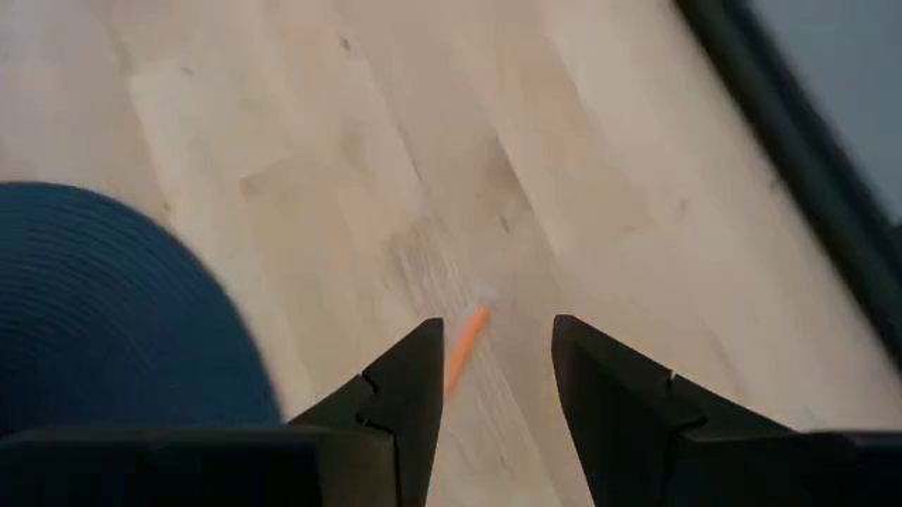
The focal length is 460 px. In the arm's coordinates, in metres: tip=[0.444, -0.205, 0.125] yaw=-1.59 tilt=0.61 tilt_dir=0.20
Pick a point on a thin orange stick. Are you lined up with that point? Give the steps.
Thin orange stick: pixel (481, 316)
Going straight down, the gripper lands at: (511, 348)
Offset right in the image ≈ -0.014 m
Offset up in the image ≈ 0.016 m
Image right, in the arm's axes = (cos(yaw), sin(yaw)) = (cos(-1.59), sin(-1.59)) = (-0.019, -1.000)
Image up, in the arm's axes = (-sin(yaw), cos(yaw)) = (1.000, -0.019)
Move = offset right × image right + offset up × image up = -0.014 × (-0.019, -1.000) + 0.016 × (1.000, -0.019) = (0.016, 0.014) m
Target = tip + move = (0.444, -0.205) + (0.016, 0.014) = (0.460, -0.191) m
Distance to move = √(0.016² + 0.014²) = 0.021 m
Lined up (within 0.02 m)? 0.021 ≥ 0.02, so no
